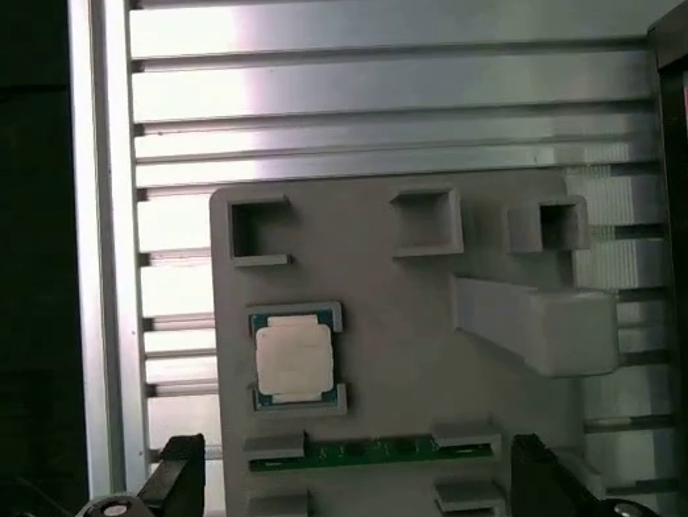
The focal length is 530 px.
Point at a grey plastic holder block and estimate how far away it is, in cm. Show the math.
Position in the image: (559, 330)
Edge pixels: (531, 367), (538, 289)
Span in the image = sqrt((538 - 531)^2 + (367 - 289)^2) = 78 px
True span ≈ 2.7 cm
Depth = focal length * true span / span in the image = 530 * 2.7 / 78 = 18.3 cm
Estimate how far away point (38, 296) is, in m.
1.150
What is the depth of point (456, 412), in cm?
31.4
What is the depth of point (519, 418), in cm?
31.5
